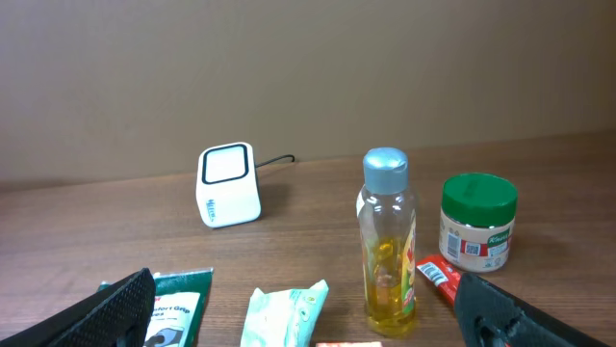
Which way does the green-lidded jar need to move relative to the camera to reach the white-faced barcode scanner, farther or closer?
farther
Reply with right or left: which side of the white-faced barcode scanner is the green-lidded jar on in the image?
right
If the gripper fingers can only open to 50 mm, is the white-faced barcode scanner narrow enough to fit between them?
no
